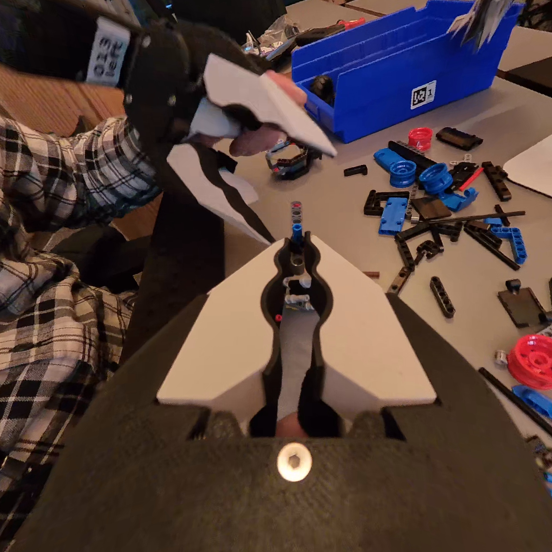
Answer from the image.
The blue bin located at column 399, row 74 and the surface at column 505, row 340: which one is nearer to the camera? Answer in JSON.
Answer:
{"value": "surface at column 505, row 340"}
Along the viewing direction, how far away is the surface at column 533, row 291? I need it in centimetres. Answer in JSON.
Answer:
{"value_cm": 21.6}
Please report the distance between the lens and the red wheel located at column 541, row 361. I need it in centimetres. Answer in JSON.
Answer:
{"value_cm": 17.8}
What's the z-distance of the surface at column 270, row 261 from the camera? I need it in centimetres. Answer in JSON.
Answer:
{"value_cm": 11.1}
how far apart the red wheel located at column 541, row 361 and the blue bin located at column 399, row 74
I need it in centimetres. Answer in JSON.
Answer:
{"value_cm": 39.6}
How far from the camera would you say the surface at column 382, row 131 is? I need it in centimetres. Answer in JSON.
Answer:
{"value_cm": 43.8}
